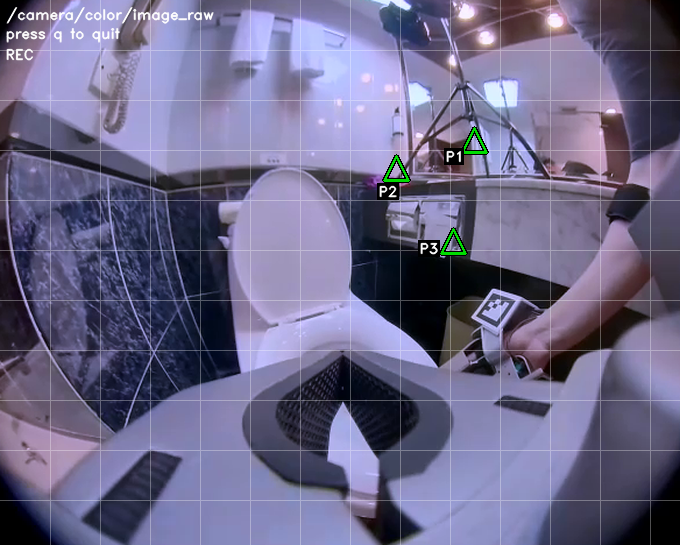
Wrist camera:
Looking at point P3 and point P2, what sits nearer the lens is point P3.
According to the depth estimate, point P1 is 68.9 cm from the camera.
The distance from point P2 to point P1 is 49.5 cm.
